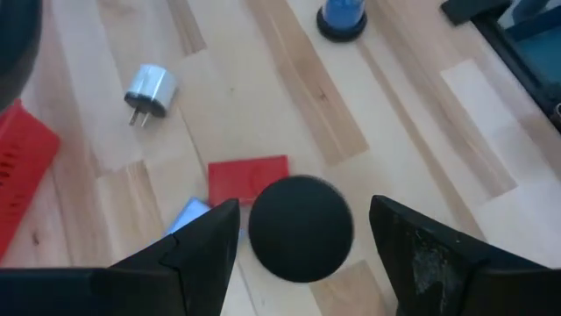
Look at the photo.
> Report the depth value at the sand timer. Use centimetres. Number only.
12.2
> the sand timer how wide
Use centimetres. Number only.
4.5
> How far apart are the red block at (248,179) and the sand timer at (301,229) in real space, point to point (centimetres)? Number only.
9.9
